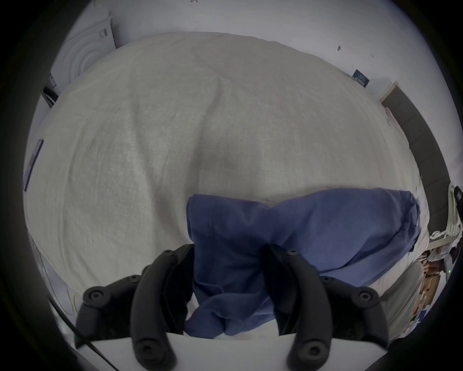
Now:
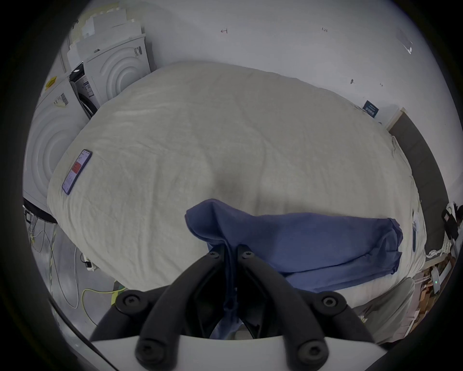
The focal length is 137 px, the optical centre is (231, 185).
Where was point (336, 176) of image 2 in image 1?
[335, 128]
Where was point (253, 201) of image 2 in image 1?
[188, 156]
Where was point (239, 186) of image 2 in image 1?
[168, 135]
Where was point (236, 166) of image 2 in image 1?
[169, 109]
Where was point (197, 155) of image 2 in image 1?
[122, 108]
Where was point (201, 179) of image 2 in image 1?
[117, 136]
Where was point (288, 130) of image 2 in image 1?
[259, 71]
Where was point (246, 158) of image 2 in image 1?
[188, 98]
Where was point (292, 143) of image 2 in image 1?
[265, 82]
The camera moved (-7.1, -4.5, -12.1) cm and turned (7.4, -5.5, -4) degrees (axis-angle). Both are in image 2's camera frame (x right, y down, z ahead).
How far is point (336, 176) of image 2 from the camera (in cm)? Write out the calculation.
Match in image 1: (335, 128)
Lens distortion: too large to triangulate
Depth: about 30.9 cm
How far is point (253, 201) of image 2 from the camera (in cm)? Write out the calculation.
Match in image 1: (188, 156)
Lens distortion: small
Without the rotation = (188, 156) rotated by (-7.4, 5.5, 4) degrees = (204, 172)
Disparity in x = 204 - 253 = -49 px
Pixels from centre = 204 - 231 = -27 px
Depth = (focal length * move right - pixels from centre * move ahead) / disparity = (137 * (-7.1) - (-27) * (-12.1)) / (-49) = (-972.7 - 326.7) / (-49) = -1299.4 / (-49) = 26.5 cm
